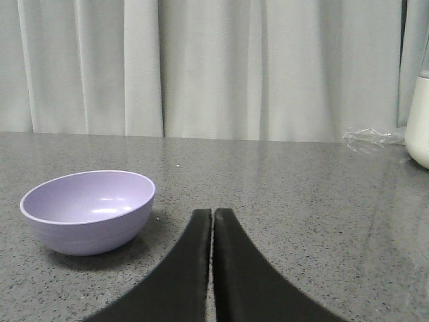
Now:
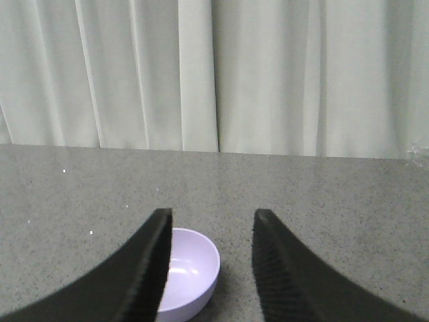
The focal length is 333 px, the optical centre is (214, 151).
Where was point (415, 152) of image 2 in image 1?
[350, 137]
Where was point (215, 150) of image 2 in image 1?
[160, 135]
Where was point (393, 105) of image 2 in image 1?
[328, 92]
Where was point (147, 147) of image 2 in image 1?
[87, 131]
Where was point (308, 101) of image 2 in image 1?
[251, 87]
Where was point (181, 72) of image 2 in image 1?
[126, 52]
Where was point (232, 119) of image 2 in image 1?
[177, 103]
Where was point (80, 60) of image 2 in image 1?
[17, 36]
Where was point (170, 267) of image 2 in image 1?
[99, 208]
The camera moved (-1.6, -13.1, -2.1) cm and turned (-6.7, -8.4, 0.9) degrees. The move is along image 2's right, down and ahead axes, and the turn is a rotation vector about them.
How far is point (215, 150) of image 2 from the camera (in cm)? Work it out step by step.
Match in image 1: (160, 135)
Lens distortion: small
With the camera's turn undone = (160, 135) rotated by (6.7, 8.4, -0.9) degrees = (208, 96)
Disparity in y = 96 - 150 = -54 px
Pixels from centre = 96 - 151 = -55 px
Depth = (focal length · move down - pixels from centre · move ahead) / disparity = (333 · (-13.1) - (-55) · (-2.1)) / (-54) = (-4362.3 - 115.5) / (-54) = -4477.8 / (-54) = 82.9 cm
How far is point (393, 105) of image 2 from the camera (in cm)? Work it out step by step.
Match in image 1: (328, 92)
Lens distortion: small
With the camera's turn undone = (328, 92) rotated by (6.7, 8.4, -0.9) degrees = (389, 43)
Disparity in y = 43 - 105 = -62 px
Pixels from centre = 43 - 151 = -108 px
Depth = (focal length · move down - pixels from centre · move ahead) / disparity = (333 · (-13.1) - (-108) · (-2.1)) / (-62) = (-4362.3 - 226.8) / (-62) = -4589.1 / (-62) = 74.0 cm
